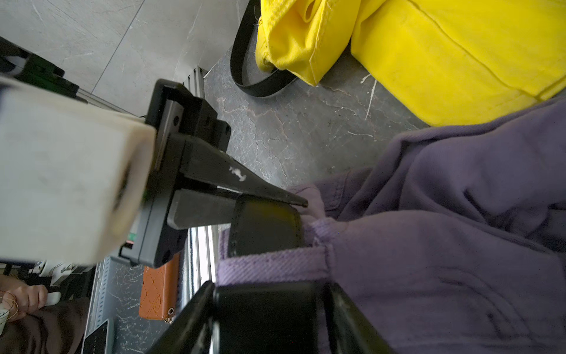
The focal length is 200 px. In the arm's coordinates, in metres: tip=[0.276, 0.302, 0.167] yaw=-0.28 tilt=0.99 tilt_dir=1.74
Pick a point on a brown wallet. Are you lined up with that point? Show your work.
Brown wallet: at (158, 300)
Going straight down, the gripper lands at: (274, 290)
Error right in the image ≈ -0.341 m
Error up in the image ≈ -0.047 m
Image right, in the arm's axes = (cos(yaw), sin(yaw)) = (cos(-0.28), sin(-0.28)) = (0.961, -0.276)
Image up, in the arm's axes = (-sin(yaw), cos(yaw)) = (0.276, 0.961)
Move = error right × image right + error up × image up = -0.341 × (0.961, -0.276) + (-0.047) × (0.276, 0.961) = (-0.341, 0.049) m
Goal = tip + move = (0.276, 0.302) + (-0.341, 0.049) = (-0.065, 0.351) m
Distance to move = √((-0.341)² + 0.049²) = 0.345 m
Lined up (within 0.02 m)? 0.345 ≥ 0.02, so no
